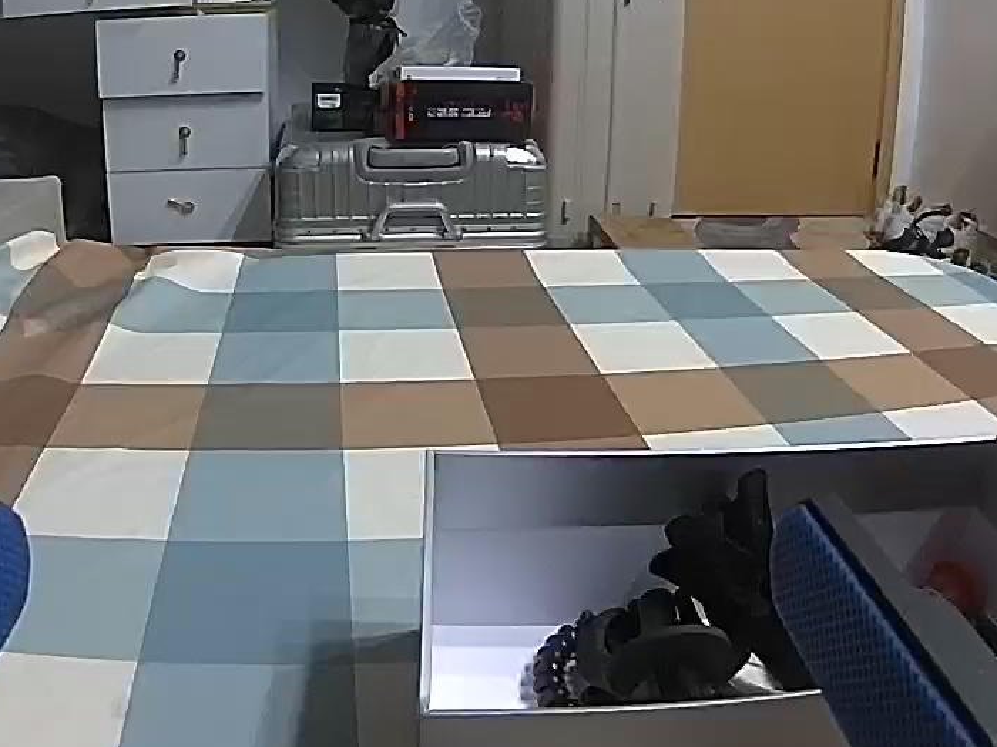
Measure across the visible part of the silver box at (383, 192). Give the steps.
Real size: about 47.6 cm
Edges: (272, 192), (547, 192)
Size in the image = 547 - 272 = 275 px
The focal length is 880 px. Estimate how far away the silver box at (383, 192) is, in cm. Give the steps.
Distance from the camera = focal length * real size / size in the image = 880 * 47.6 / 275 = 152.3 cm
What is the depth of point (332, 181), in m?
1.489
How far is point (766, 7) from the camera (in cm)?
216.5
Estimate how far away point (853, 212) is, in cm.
236.3
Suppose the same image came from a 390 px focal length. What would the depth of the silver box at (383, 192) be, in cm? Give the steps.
Distance from the camera = focal length * real size / size in the image = 390 * 47.6 / 275 = 67.5 cm
